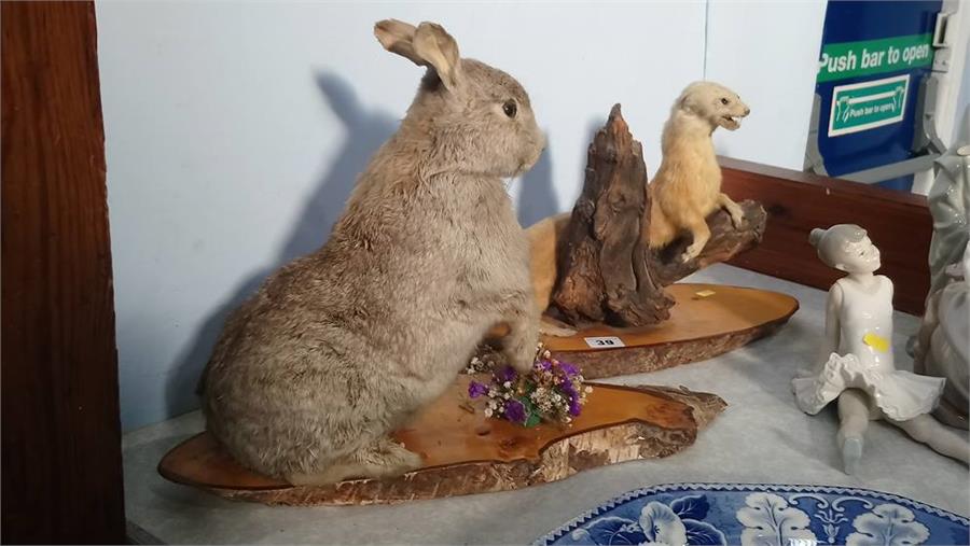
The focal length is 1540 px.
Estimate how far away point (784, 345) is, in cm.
136.6
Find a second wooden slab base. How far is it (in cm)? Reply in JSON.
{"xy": [680, 333], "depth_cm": 132.7}
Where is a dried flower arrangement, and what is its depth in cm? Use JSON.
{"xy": [532, 391], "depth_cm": 114.9}
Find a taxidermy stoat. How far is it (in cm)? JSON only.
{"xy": [665, 192], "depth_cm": 135.1}
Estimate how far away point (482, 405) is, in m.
1.173
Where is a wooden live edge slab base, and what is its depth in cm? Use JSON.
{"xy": [477, 449], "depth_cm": 111.7}
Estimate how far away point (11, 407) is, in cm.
93.9
